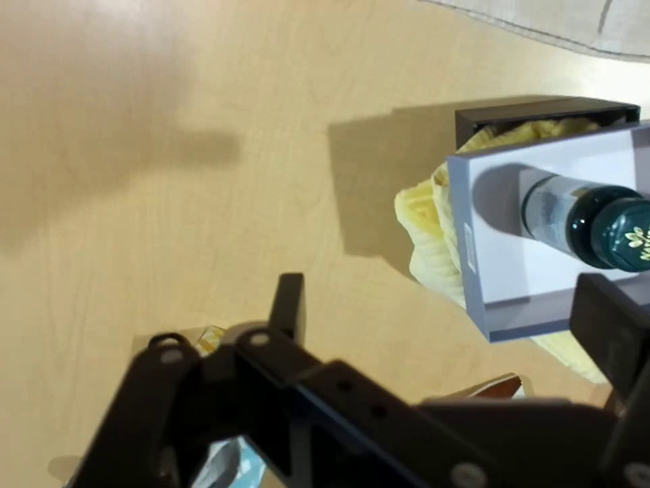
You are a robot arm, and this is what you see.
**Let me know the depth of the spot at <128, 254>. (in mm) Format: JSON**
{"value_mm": 567}

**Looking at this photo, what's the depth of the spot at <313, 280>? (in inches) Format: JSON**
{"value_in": 21.6}

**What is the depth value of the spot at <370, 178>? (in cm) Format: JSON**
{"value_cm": 50.2}

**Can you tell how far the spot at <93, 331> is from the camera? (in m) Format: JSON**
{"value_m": 0.608}

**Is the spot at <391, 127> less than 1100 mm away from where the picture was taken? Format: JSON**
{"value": true}

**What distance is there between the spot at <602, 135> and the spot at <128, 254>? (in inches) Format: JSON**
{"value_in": 18.9}

